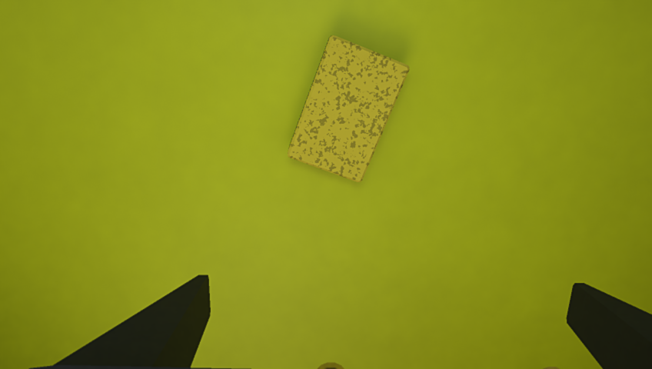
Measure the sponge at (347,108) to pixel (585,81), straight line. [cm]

Somewhere around 22.4 cm.

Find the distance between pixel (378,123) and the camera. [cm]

Roughly 39.4 cm.

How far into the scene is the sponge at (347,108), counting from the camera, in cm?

Depth: 38.9 cm.

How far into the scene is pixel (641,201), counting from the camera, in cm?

About 45.4 cm.

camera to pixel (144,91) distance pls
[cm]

I'd estimate 40.9 cm.

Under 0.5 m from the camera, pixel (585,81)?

yep

